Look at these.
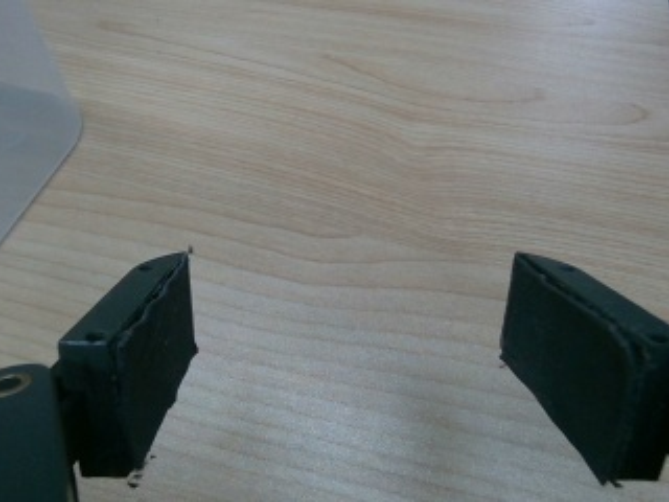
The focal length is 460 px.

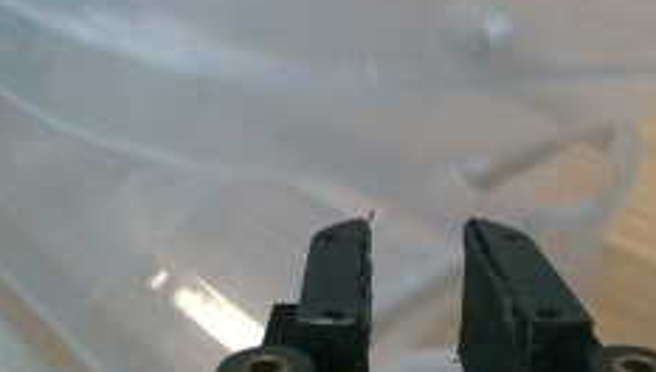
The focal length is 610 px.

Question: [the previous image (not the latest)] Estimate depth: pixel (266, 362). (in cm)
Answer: It's 13.3 cm away.

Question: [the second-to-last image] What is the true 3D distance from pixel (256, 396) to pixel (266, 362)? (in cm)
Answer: About 1.0 cm apart.

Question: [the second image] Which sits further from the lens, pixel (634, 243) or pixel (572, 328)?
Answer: Pixel (634, 243) lies farther out.

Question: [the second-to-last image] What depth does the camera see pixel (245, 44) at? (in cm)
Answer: I'd estimate 21.3 cm.

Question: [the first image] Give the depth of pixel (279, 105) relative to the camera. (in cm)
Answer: The depth is 19.2 cm.

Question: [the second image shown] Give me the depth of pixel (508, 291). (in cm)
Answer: Close to 8.2 cm.

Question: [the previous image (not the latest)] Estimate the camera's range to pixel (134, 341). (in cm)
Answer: It's 6.8 cm away.

